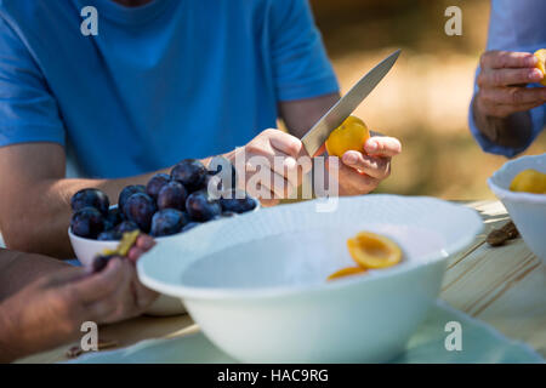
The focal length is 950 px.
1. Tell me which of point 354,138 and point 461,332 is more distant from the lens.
point 354,138
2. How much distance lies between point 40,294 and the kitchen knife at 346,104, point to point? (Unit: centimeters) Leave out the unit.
44.0
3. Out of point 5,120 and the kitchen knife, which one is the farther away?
point 5,120
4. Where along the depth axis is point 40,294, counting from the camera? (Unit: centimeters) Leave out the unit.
86.1
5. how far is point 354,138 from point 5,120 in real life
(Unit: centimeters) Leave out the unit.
54.7
